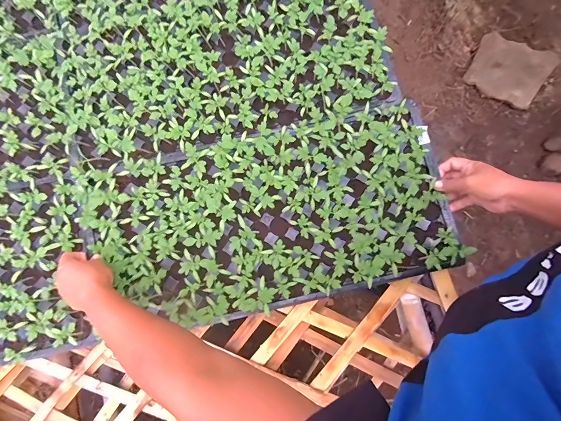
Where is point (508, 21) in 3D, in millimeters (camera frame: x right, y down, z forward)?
(1052, -875, 1361)

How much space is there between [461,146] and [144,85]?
1.38 metres

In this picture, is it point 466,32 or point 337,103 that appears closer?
point 337,103

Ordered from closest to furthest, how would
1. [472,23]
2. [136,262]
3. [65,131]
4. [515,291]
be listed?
[515,291], [136,262], [65,131], [472,23]

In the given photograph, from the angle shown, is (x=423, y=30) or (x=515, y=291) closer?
(x=515, y=291)

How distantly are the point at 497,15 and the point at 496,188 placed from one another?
1.46m

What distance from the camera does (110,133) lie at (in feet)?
1.55

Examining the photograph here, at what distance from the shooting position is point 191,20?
0.50 metres

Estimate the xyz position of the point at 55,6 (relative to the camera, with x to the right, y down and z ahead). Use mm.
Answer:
(-397, -360, 519)

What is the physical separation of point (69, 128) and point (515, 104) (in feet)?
5.38

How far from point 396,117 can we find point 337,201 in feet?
0.58

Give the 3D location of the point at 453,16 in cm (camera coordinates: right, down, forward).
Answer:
(80.1, -89.7, 136.4)

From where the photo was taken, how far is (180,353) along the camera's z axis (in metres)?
0.31

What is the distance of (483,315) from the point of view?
297 mm

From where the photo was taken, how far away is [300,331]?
53.3 cm

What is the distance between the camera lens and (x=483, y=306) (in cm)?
30.7

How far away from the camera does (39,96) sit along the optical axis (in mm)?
499

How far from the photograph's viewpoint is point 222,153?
0.47 m

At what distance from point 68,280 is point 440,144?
58.22 inches

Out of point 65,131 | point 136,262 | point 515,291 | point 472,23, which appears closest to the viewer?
point 515,291

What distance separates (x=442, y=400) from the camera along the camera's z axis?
0.678ft

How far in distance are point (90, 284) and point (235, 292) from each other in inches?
7.30
